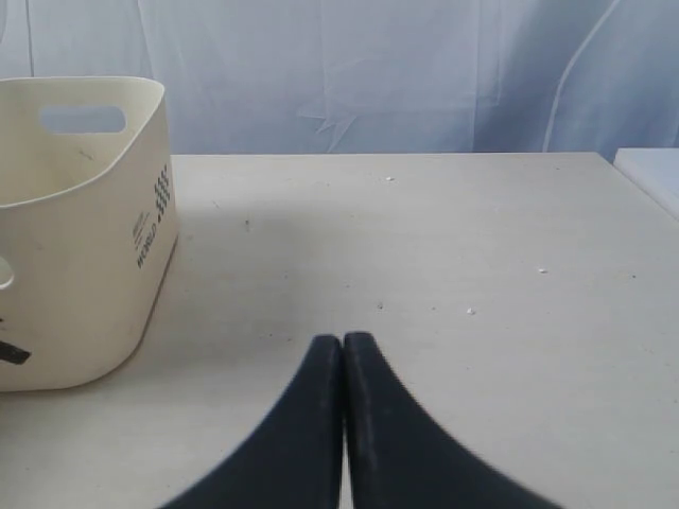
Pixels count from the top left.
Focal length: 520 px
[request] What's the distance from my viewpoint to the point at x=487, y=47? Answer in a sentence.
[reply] I'd say 73.4 centimetres.
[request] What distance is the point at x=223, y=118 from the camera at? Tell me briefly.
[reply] Looks like 78.1 centimetres.
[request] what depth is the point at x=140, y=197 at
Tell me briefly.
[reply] Estimated at 36.7 centimetres.
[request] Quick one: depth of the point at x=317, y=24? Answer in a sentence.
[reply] That's 71.2 centimetres.
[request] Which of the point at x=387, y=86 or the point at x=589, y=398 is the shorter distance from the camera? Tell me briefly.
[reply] The point at x=589, y=398, I think.
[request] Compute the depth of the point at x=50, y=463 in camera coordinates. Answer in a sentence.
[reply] Its depth is about 30.0 centimetres.
